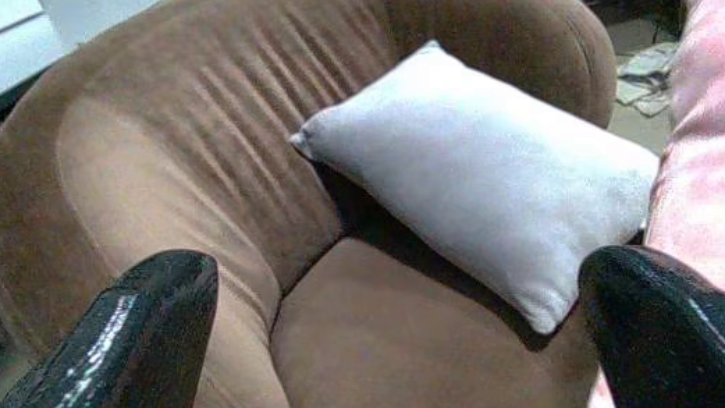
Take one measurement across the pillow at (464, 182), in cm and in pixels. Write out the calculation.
Real size ~ 21.7 cm
Endpoints: (422, 239), (531, 96)
Size in the image = sqrt((531 - 422)**2 + (239 - 96)**2) = 180 px
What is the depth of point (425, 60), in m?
0.782
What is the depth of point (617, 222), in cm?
58.6
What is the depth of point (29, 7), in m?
1.079
